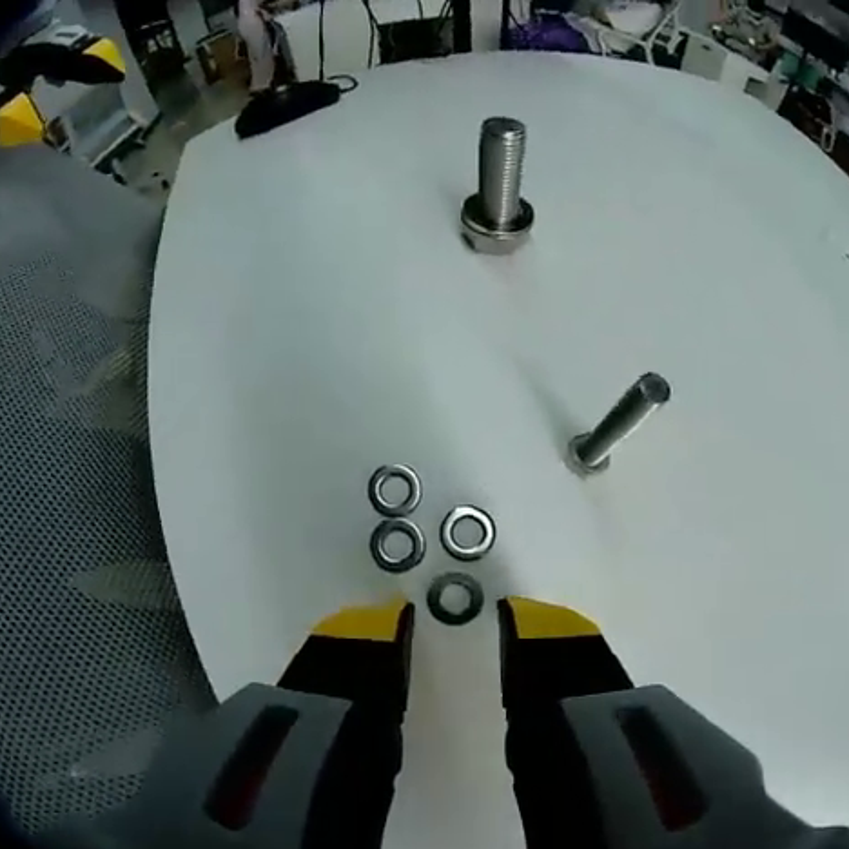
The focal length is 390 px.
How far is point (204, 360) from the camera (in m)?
0.16
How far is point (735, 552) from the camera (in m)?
0.12
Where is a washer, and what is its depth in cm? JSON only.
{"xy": [465, 512], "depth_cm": 13.3}
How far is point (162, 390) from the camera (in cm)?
16.0
